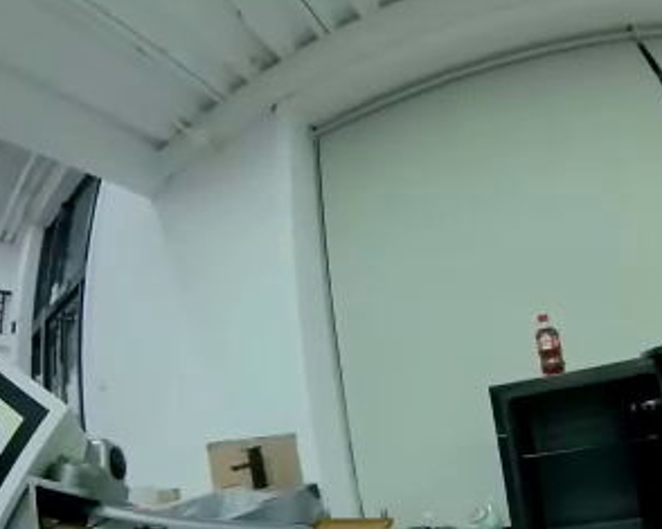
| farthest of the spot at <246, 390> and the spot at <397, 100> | spot at <397, 100> |
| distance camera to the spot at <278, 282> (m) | 1.6 |
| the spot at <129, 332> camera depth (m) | 2.3 |
